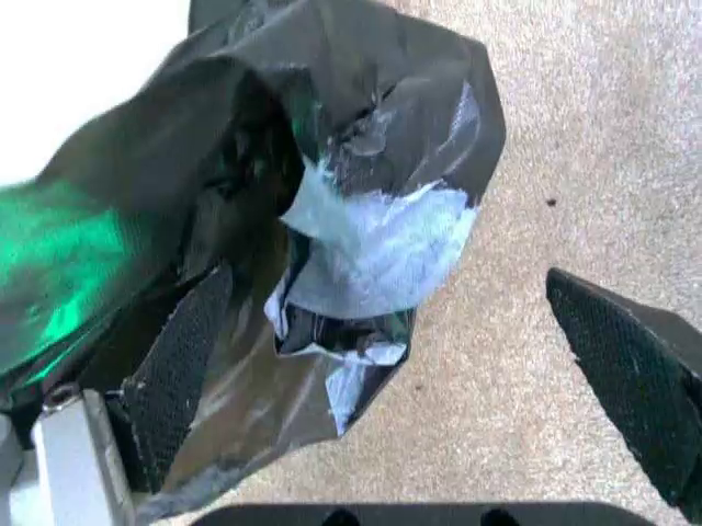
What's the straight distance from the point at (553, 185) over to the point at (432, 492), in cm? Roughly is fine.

25 cm

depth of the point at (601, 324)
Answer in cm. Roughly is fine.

9 cm

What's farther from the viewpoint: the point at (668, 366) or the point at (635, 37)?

the point at (635, 37)

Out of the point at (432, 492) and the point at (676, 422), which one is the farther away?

the point at (432, 492)

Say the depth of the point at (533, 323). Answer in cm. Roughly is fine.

32 cm

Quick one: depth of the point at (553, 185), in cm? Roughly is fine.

33 cm

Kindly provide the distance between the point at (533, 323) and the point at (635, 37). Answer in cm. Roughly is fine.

21 cm

